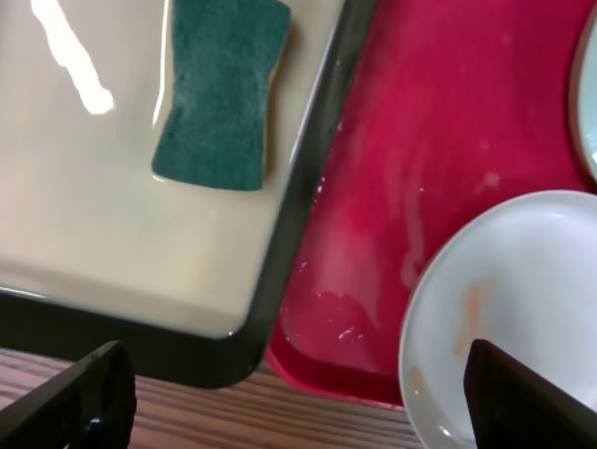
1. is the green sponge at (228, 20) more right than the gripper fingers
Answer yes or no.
no
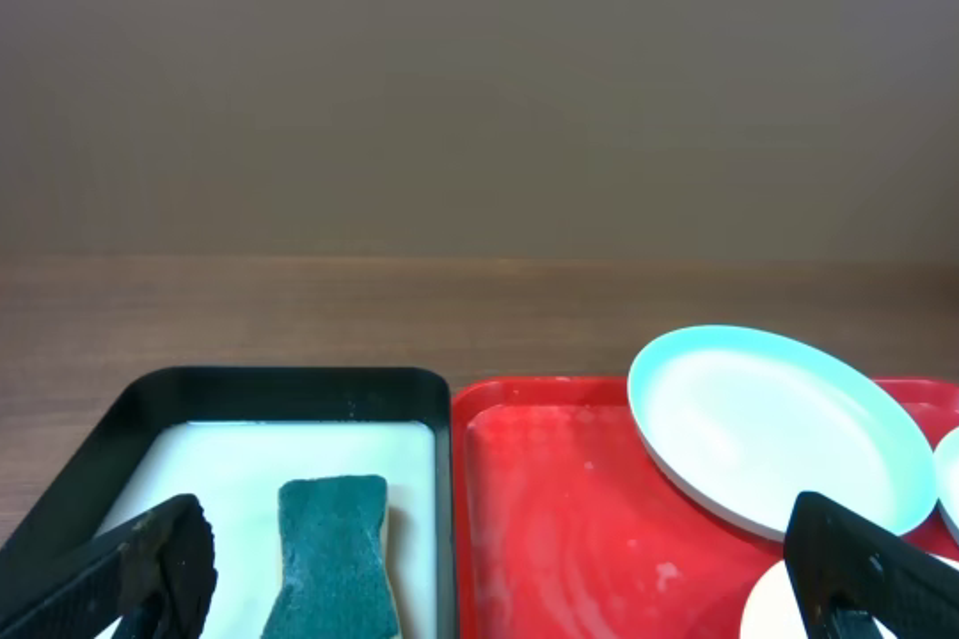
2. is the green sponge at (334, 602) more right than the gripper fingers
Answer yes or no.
no
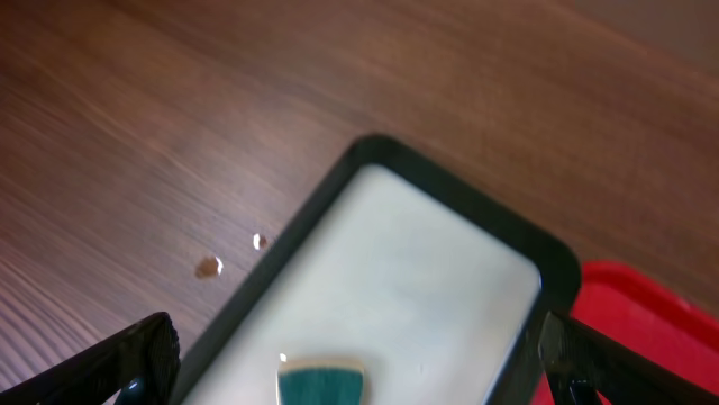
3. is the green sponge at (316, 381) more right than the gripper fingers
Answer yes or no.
no
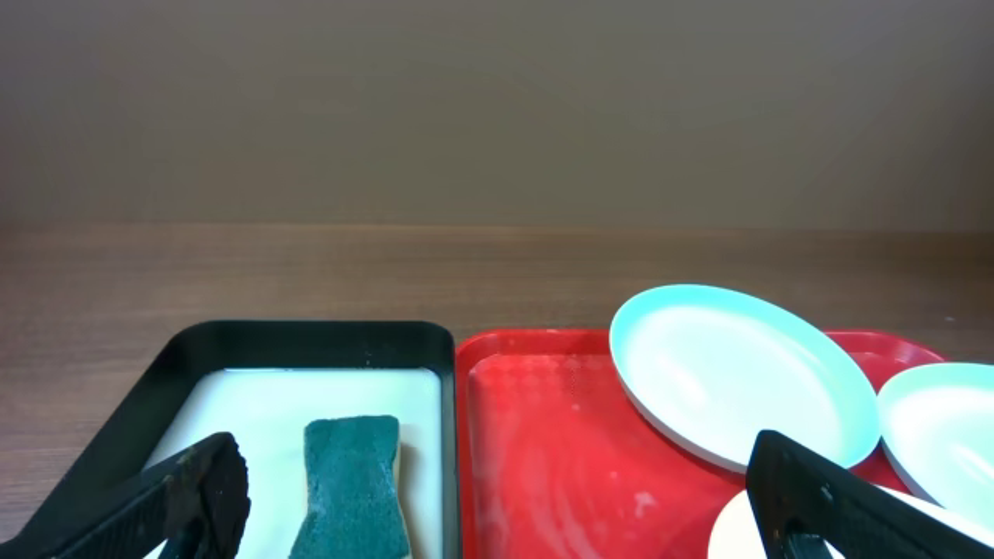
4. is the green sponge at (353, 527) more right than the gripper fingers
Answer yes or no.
no
